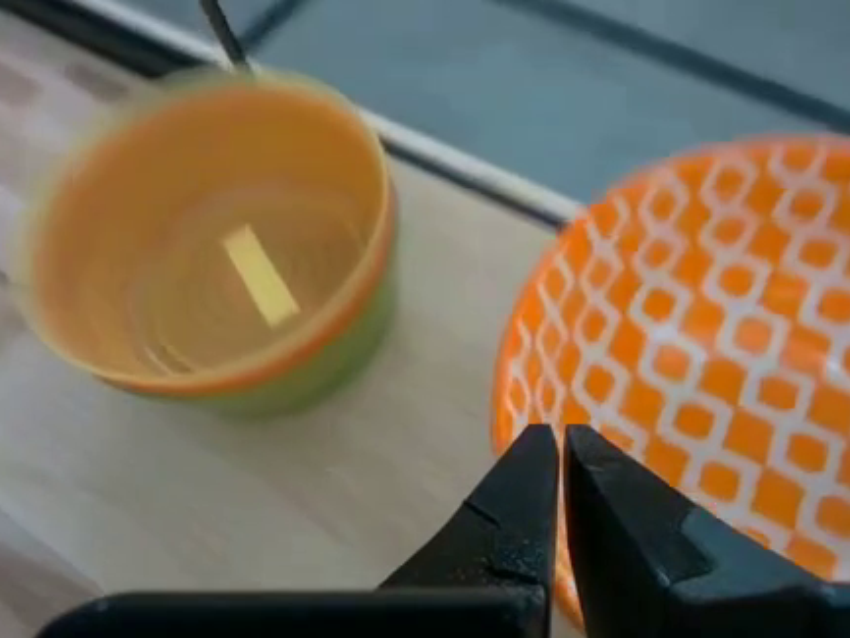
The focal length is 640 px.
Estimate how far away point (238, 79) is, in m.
0.220
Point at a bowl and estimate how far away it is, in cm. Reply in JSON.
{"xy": [205, 283], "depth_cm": 23.8}
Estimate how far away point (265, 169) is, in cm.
24.0
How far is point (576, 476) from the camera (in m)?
0.091
